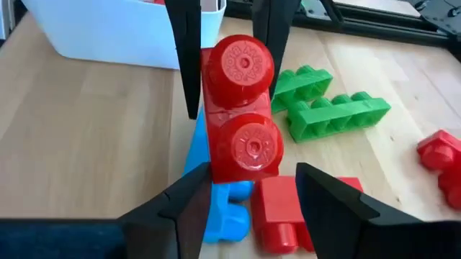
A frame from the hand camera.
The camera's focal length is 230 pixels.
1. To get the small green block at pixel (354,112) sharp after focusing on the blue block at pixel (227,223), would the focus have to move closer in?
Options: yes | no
no
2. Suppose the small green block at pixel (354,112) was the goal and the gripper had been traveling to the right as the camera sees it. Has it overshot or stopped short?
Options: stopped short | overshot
stopped short
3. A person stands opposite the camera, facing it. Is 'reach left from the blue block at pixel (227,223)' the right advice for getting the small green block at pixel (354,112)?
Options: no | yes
yes
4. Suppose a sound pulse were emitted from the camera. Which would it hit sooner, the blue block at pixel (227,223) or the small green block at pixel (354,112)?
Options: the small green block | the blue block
the blue block
